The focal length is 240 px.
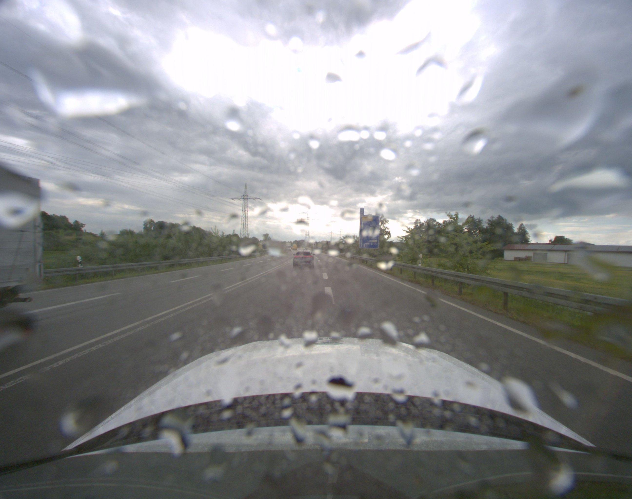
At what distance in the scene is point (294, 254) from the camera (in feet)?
70.2

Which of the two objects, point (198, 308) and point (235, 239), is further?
point (235, 239)

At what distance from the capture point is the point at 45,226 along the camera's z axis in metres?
5.84

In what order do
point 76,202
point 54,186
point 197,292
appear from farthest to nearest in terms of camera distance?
point 197,292 → point 76,202 → point 54,186

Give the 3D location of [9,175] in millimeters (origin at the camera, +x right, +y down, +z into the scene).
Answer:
(-6731, -1542, 5113)

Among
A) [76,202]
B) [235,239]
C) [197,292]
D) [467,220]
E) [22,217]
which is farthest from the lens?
[235,239]

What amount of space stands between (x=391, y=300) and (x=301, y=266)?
12.4 meters

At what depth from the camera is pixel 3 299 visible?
5.20 m

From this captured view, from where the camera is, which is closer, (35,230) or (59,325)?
(59,325)

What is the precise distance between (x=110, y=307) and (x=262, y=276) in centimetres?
783

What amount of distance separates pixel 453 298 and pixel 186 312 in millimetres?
7424

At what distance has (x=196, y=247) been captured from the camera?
31385 millimetres

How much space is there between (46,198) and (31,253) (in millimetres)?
1391

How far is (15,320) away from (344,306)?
758cm

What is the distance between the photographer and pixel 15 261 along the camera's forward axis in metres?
5.28

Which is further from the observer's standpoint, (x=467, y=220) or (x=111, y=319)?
(x=467, y=220)

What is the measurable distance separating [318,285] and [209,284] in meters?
5.22

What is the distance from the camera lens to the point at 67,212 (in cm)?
634

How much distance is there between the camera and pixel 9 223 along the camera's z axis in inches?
204

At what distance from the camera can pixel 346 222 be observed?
3338 cm

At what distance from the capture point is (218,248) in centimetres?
3709

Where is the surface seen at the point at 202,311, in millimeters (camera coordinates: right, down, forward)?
(-3058, 1642, 6157)

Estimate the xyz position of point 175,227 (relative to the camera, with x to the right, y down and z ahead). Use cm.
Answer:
(-2030, -284, 3323)
